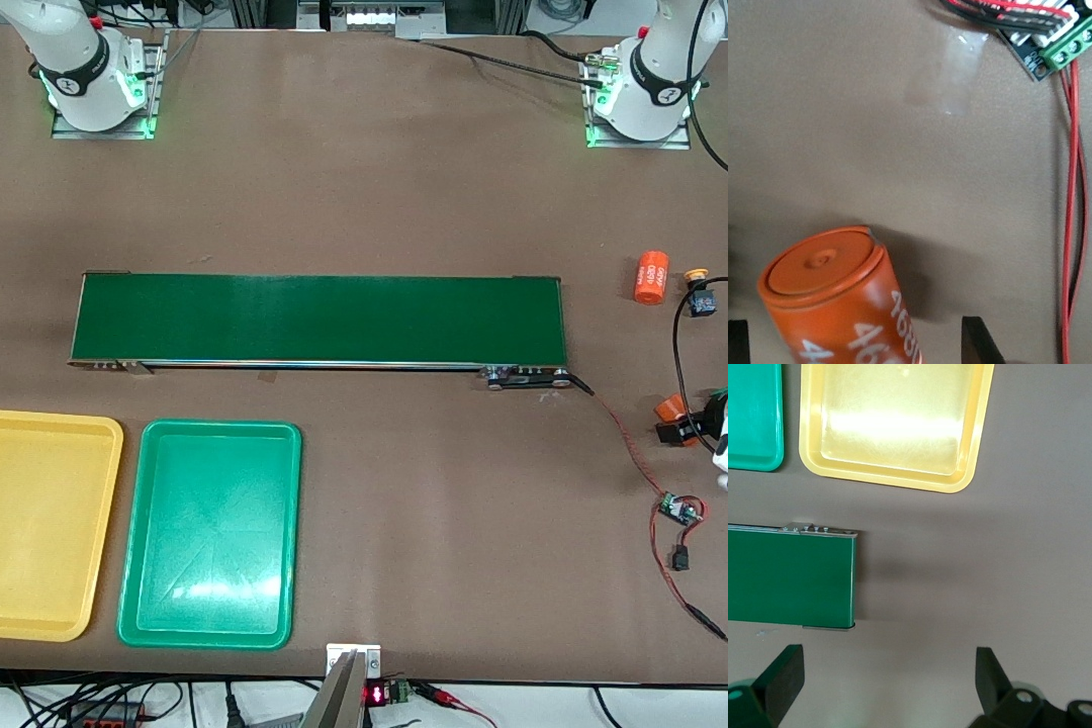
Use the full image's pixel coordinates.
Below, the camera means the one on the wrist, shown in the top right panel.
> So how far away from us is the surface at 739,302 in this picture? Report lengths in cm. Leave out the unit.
16.3
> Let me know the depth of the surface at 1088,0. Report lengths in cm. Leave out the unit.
12.3
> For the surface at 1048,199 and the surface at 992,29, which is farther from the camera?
surface at 1048,199
